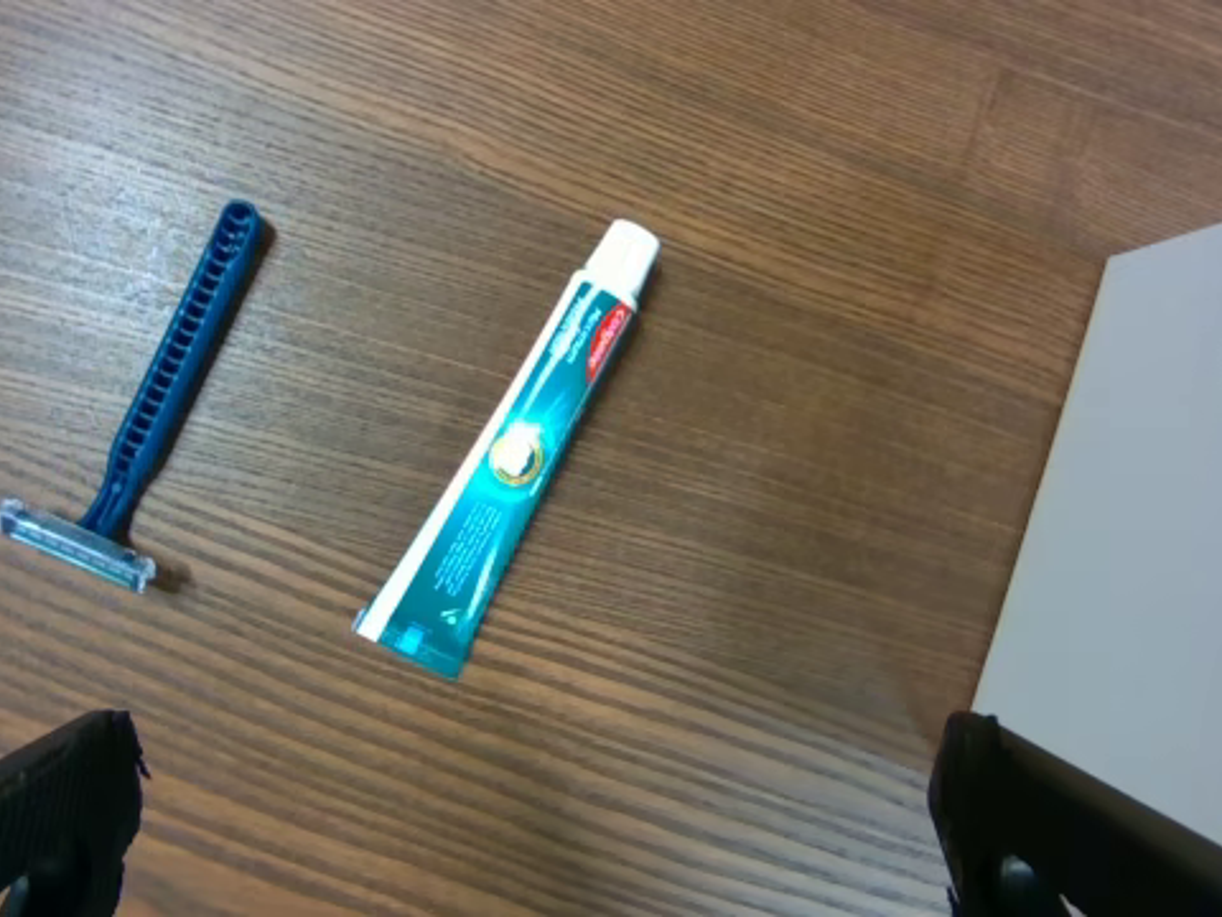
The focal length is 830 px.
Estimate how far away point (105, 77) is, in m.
0.241
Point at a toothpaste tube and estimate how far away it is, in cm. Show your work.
Pixel: (423, 615)
Edge pixels: (404, 653), (619, 222)
Size in the image = √((619 − 404)² + (653 − 222)²) = 482 px
True size ≈ 14.2 cm
Distance from the camera = focal length × true size / size in the image = 830 × 14.2 / 482 = 24.5 cm
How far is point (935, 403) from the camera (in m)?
0.272
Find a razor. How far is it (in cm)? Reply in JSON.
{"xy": [85, 543], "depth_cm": 22.2}
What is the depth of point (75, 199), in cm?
24.0
